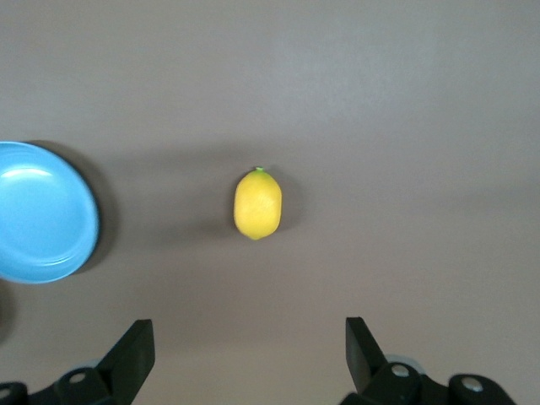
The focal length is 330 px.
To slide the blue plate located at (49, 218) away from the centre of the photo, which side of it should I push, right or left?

right

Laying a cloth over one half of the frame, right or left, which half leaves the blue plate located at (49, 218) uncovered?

right

